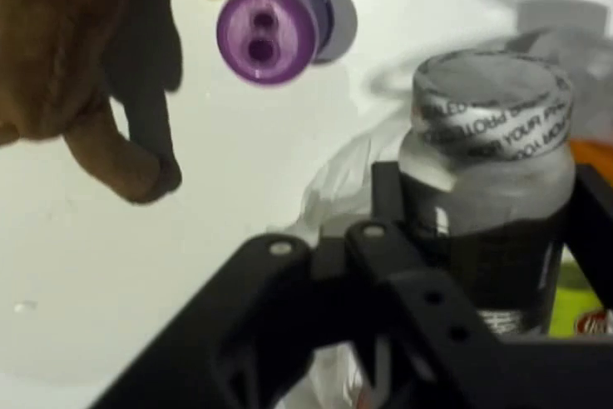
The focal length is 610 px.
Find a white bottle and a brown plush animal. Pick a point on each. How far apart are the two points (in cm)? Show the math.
White bottle: at (483, 157), depth ≈ 14.6 cm
Brown plush animal: at (17, 35), depth ≈ 25.2 cm
Gap in the image plane ≈ 17.9 cm
Depth gap = 25.2 − 14.6 = 10.6 cm
Total distance = √(gap in the image plane² + depth gap²) = √(17.9² + 10.6²) = 20.8 cm
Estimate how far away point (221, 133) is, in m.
0.348
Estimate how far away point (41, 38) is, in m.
0.252
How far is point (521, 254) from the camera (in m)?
0.148
